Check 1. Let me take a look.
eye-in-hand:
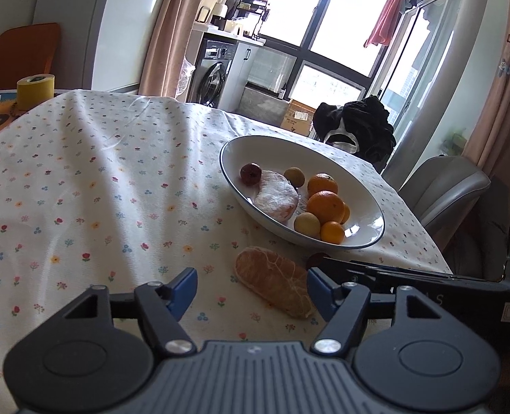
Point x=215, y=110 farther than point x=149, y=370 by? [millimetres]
445
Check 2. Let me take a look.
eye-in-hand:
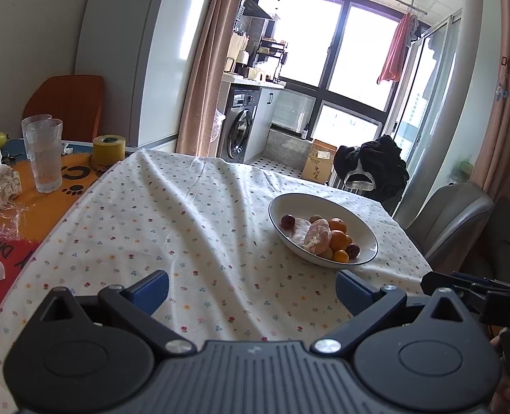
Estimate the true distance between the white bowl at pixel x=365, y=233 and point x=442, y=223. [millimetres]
978
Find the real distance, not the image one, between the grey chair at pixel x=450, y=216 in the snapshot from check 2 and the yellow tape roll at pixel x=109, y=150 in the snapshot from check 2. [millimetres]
1433
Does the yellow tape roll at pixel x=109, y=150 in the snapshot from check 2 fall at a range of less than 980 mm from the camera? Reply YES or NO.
YES
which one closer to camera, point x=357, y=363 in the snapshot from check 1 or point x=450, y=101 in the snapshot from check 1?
point x=357, y=363 in the snapshot from check 1
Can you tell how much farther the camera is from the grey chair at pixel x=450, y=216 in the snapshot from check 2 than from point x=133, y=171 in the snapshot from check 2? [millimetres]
519
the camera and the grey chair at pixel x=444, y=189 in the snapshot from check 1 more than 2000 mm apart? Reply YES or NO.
NO
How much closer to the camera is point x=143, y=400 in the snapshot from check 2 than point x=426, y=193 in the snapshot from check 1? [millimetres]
1011
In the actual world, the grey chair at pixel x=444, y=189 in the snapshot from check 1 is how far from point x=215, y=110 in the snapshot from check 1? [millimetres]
1066
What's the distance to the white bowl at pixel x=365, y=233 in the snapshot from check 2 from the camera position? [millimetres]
457
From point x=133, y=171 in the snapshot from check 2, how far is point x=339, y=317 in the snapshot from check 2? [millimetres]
472
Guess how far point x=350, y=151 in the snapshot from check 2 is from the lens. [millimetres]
1397
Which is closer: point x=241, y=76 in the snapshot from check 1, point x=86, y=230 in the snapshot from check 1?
point x=86, y=230 in the snapshot from check 1
